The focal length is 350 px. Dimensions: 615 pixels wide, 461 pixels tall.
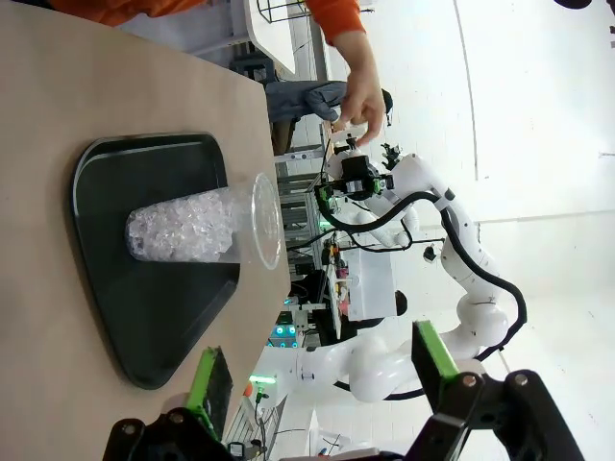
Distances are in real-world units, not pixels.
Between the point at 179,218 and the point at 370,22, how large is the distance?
4.145 m

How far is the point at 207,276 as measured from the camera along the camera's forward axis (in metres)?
0.508

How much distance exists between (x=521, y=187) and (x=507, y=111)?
95.7cm

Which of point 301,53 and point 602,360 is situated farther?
point 301,53

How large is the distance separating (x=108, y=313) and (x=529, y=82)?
463.5 centimetres

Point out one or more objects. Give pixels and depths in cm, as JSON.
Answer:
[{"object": "taller cup", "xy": [208, 223], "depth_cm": 30.1}]

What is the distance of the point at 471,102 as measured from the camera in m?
3.555

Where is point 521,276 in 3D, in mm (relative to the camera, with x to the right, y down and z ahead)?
(2767, 359, 4092)

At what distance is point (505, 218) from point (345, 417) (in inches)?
119.59

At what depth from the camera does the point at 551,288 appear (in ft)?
13.273

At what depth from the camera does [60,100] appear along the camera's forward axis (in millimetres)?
220

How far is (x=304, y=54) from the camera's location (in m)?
3.574

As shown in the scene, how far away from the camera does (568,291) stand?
157.55 inches

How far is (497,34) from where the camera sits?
3.193 m

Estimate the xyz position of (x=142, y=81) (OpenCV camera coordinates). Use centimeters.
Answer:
(-20.4, -19.9, 34.1)

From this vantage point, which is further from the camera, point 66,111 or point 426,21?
point 426,21

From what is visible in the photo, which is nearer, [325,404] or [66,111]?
[66,111]

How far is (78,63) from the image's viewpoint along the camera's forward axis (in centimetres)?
23.3
